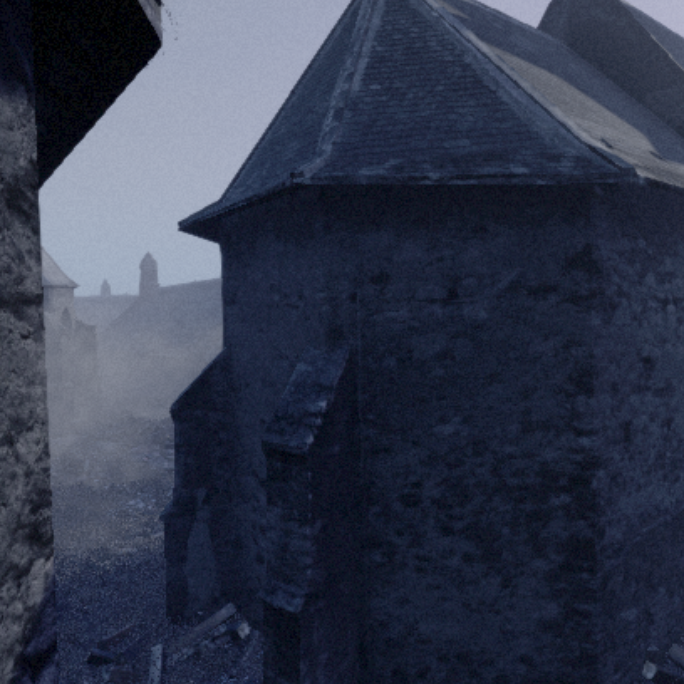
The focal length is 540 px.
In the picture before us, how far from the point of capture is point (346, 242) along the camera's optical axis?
7.11 metres

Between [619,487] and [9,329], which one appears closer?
[9,329]

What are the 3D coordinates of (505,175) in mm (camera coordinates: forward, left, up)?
(6450, -1833, 1929)

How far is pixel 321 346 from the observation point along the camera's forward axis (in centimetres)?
730

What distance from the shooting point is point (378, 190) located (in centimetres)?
707

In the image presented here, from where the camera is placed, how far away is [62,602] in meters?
9.45

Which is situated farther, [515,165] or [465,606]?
[465,606]

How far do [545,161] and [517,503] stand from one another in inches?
167

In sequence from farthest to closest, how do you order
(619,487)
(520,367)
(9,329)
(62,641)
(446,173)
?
(62,641), (619,487), (520,367), (446,173), (9,329)

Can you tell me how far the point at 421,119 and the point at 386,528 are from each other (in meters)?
5.49

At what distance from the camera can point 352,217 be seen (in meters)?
7.09

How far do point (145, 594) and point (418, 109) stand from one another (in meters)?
9.96

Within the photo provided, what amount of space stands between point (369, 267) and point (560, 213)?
244 centimetres

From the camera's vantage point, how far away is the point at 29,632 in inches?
90.0

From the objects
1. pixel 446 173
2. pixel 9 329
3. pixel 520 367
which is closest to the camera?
pixel 9 329

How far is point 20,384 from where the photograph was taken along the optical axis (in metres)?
2.24

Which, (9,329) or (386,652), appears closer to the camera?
(9,329)

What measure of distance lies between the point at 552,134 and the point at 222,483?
7.26 meters

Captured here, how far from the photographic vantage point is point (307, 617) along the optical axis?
6.41m

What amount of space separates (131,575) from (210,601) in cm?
232

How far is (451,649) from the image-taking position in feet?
24.2

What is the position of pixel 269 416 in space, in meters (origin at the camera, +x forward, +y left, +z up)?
(8.38, 1.18, -1.17)

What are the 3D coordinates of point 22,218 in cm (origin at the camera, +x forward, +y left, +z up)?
(227, 147, 57)
